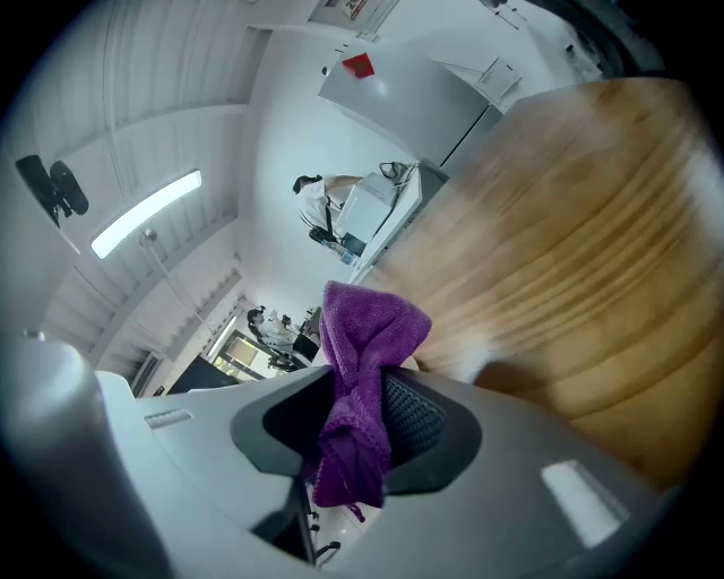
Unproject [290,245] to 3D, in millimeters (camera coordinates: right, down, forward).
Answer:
(-1141, -657, 2606)

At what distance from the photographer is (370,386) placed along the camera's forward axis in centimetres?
8.9

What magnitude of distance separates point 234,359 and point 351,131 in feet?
18.044

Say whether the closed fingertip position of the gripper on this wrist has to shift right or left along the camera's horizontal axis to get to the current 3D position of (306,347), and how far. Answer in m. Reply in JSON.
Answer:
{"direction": "left", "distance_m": 0.739}

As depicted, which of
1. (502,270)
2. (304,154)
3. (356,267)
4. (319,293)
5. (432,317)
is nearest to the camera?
(502,270)

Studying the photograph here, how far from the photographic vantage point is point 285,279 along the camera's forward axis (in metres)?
3.275

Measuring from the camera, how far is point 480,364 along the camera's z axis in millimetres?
111

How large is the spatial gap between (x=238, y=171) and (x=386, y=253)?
2768 mm

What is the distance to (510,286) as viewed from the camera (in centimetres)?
11.9

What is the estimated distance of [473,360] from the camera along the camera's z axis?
0.392 ft

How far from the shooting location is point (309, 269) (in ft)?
9.360

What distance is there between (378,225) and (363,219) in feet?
0.324

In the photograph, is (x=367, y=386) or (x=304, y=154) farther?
(x=304, y=154)

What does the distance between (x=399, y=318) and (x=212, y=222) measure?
3337 millimetres

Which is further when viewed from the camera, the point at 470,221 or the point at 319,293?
the point at 319,293

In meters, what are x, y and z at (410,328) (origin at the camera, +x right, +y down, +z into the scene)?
(0.031, 0.027, 0.104)

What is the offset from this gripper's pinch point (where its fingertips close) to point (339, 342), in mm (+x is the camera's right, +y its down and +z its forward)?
(-5, -20, -7)

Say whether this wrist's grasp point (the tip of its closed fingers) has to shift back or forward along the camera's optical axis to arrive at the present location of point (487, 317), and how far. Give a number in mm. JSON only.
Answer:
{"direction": "forward", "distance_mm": 23}

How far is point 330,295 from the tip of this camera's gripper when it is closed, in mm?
49

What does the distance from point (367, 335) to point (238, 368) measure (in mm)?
5499

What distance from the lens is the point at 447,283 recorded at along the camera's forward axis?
0.208m

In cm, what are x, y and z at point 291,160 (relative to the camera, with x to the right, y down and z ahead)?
(-81.0, -147.9, 164.4)

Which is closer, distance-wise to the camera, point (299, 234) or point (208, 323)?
point (299, 234)

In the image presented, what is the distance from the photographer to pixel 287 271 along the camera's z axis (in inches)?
121.01

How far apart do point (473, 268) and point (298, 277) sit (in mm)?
3204

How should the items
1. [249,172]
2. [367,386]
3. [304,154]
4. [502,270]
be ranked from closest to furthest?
1. [367,386]
2. [502,270]
3. [304,154]
4. [249,172]

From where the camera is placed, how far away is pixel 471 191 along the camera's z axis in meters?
0.259
